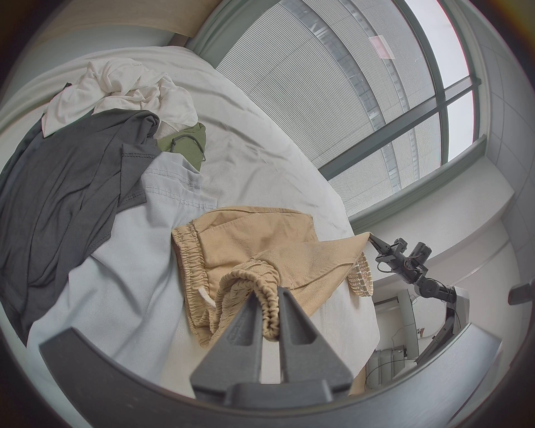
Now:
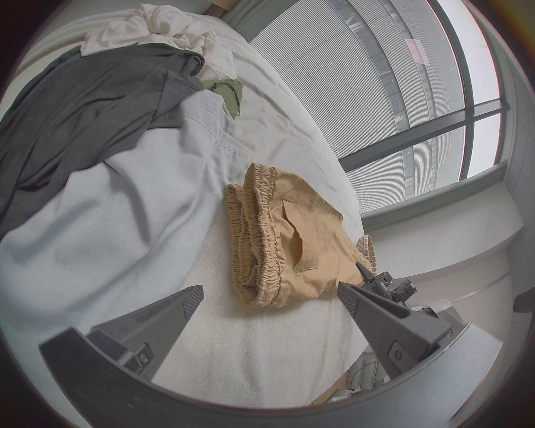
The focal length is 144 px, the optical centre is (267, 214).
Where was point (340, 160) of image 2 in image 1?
[321, 168]
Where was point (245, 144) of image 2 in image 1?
[213, 192]
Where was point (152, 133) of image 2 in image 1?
[121, 216]
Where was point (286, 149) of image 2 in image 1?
[258, 182]
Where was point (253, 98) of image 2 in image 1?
[219, 135]
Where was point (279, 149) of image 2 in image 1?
[250, 184]
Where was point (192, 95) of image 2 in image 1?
[150, 165]
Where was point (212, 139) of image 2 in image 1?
[177, 204]
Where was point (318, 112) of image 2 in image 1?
[291, 127]
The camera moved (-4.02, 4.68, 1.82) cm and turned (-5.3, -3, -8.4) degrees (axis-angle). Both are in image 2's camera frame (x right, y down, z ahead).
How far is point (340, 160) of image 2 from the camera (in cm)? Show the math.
In image 1: (321, 168)
Lens distortion: too large to triangulate
Depth by eye ≈ 134.4 cm
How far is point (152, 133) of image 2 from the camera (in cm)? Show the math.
In image 1: (121, 216)
Lens distortion: too large to triangulate
Depth by eye ≈ 10.2 cm
